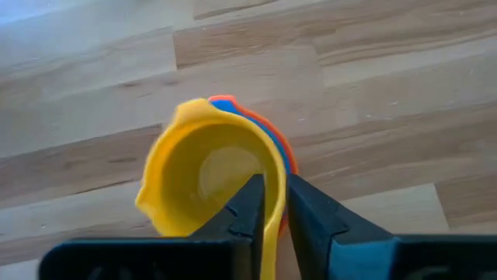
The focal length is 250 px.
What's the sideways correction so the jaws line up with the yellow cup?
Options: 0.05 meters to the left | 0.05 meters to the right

0.05 meters to the left

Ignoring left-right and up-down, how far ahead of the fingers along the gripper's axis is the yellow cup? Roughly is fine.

0.04 meters

